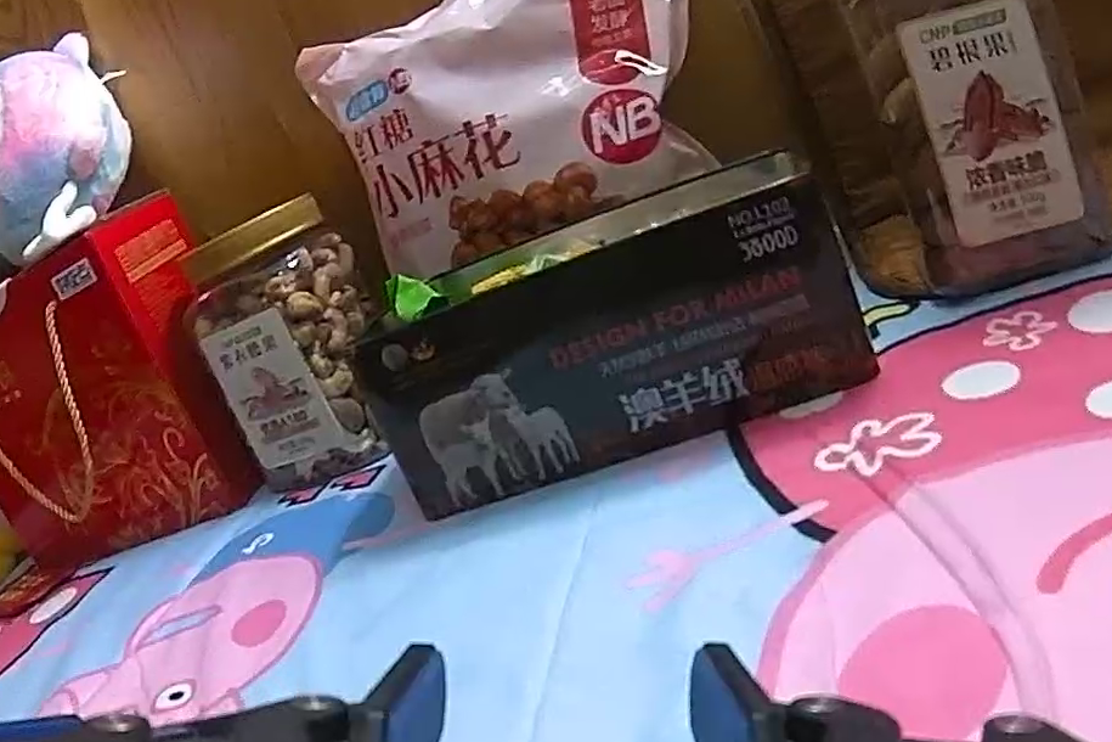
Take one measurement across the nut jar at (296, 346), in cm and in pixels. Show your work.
True size ≈ 9.9 cm
Edges: (218, 386), (369, 310)
Size in the image = √((369 − 218)² + (386 − 310)²) = 169 px
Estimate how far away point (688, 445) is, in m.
0.350
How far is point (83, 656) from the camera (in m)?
0.409
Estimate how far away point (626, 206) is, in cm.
43.9
